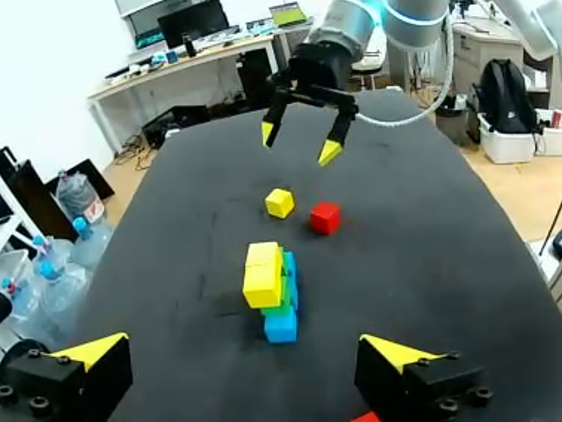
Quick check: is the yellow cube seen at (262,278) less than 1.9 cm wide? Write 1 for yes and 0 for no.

0

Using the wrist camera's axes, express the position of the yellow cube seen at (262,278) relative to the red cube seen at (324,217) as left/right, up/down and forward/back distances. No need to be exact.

left: 9 cm, down: 6 cm, back: 12 cm

